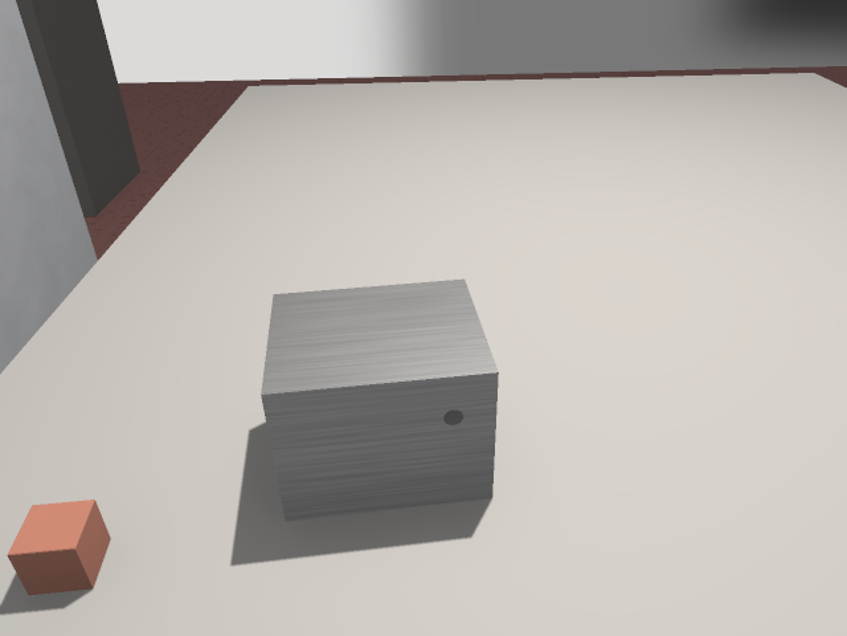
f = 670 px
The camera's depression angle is 32 degrees.
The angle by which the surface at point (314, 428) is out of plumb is 0 degrees.
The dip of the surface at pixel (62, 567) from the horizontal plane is 90 degrees.
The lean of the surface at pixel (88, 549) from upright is 0 degrees.
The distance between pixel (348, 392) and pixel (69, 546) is 11.7cm.
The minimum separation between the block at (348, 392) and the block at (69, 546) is 7.2cm.
